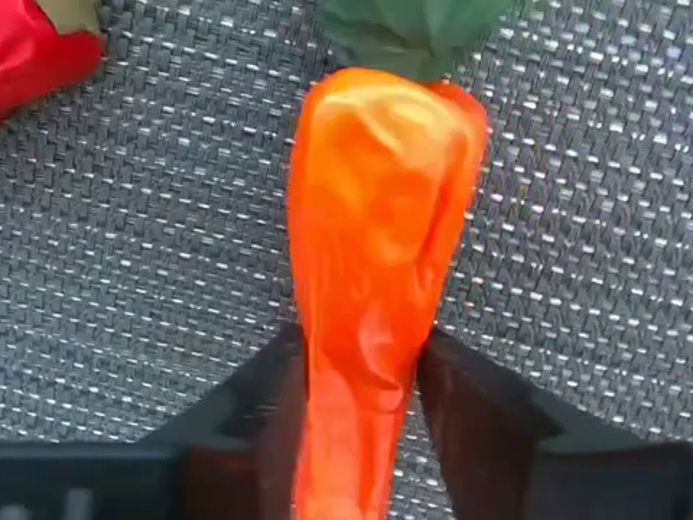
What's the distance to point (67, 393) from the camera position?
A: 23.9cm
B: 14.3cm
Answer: B
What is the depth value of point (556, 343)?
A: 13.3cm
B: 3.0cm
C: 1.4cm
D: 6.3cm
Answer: A
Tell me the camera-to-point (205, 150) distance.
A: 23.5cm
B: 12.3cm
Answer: B
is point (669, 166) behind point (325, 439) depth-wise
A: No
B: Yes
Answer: B
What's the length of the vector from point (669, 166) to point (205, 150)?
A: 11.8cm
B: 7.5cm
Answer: A
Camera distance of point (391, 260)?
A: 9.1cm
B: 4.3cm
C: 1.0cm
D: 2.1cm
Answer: A
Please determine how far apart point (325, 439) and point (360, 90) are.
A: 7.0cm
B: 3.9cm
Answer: A
